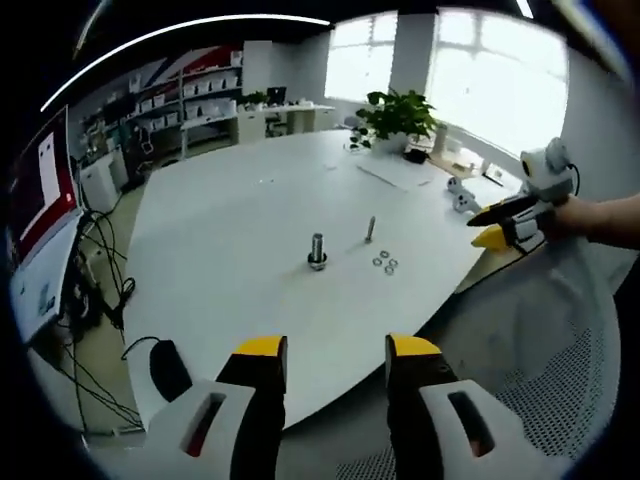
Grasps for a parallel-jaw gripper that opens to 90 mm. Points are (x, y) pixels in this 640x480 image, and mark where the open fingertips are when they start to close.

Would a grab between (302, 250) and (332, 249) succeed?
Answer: Yes

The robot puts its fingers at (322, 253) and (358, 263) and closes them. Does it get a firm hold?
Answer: No

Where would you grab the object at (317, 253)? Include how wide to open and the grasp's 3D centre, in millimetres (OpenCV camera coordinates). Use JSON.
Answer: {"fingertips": [[302, 250], [332, 251]], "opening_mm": 53, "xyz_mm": [-27, 13, 367]}

